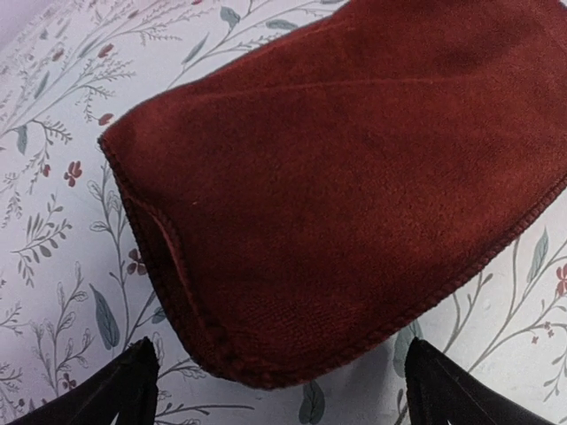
Is point (94, 194) set back farther from the camera than point (401, 137)?
Yes

Camera-to-point (181, 97) range?
12.3 cm

Which has the larger depth value, point (389, 34) or point (90, 112)?
Point (90, 112)

Okay, point (108, 399) versus point (93, 273): which one's closer to the camera?
Point (108, 399)

how far apart point (389, 34) and point (94, 194)
18.0 cm

In three-dimensional space, how far apart are point (90, 112) and point (93, 273)?
10.7 cm

